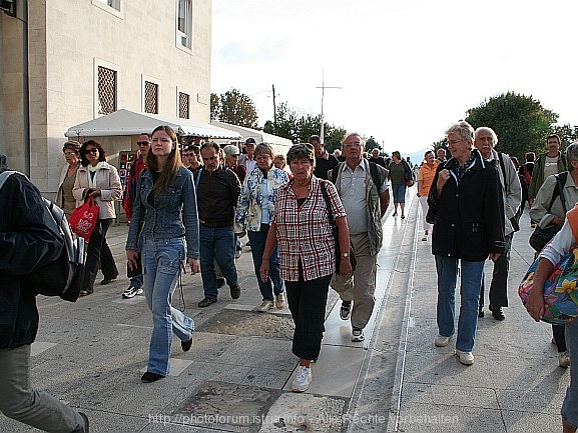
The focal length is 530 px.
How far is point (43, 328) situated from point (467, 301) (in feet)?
13.6

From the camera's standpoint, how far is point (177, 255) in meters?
4.22

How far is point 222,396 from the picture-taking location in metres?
3.93

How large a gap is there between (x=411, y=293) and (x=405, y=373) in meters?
2.79

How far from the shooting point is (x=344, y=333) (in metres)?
5.34

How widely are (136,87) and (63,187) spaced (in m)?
11.1

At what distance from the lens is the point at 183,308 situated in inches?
248

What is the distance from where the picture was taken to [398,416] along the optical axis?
3574mm

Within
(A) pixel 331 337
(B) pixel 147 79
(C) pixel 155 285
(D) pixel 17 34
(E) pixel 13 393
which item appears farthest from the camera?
(B) pixel 147 79

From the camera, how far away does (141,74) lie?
17569 mm

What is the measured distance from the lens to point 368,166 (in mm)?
5103

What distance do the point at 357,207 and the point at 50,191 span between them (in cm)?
1095

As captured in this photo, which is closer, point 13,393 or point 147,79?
point 13,393

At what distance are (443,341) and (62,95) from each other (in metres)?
12.1

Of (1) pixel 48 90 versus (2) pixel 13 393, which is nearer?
(2) pixel 13 393

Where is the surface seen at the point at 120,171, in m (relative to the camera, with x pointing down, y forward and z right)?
(-1.10, 12.94, -4.09)

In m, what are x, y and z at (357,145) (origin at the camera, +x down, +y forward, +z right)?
(-0.68, 5.03, 0.65)

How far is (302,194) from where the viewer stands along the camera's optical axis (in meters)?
4.29

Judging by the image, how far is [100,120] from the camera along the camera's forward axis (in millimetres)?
12990

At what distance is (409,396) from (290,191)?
1833 mm

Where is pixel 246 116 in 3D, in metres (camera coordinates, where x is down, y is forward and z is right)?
(-9.75, 51.47, -4.08)

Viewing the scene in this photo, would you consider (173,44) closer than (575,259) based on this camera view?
No

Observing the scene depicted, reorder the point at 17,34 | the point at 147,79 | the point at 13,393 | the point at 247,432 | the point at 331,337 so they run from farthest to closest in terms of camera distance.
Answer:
the point at 147,79
the point at 17,34
the point at 331,337
the point at 247,432
the point at 13,393
